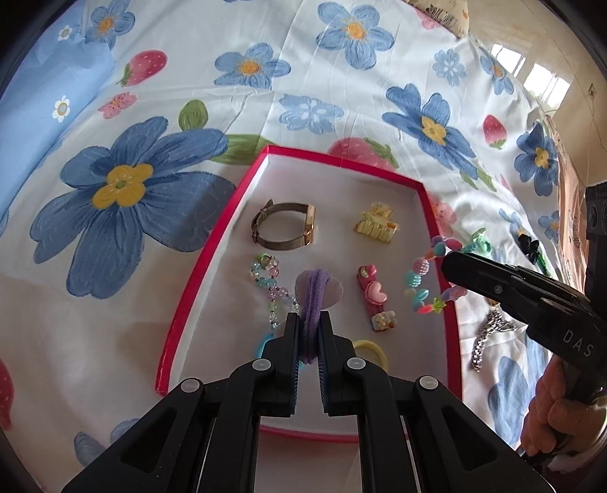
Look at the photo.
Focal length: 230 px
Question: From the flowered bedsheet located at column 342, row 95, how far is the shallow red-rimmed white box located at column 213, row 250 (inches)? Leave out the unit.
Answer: 16.0

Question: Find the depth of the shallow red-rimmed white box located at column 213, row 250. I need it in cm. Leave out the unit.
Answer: 18.1

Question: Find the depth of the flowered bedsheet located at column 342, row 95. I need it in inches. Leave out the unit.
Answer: 15.0

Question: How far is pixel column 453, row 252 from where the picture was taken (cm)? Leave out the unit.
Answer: 12.0

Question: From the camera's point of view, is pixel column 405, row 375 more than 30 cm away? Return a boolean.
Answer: false

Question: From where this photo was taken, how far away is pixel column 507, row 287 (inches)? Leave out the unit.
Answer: 3.6

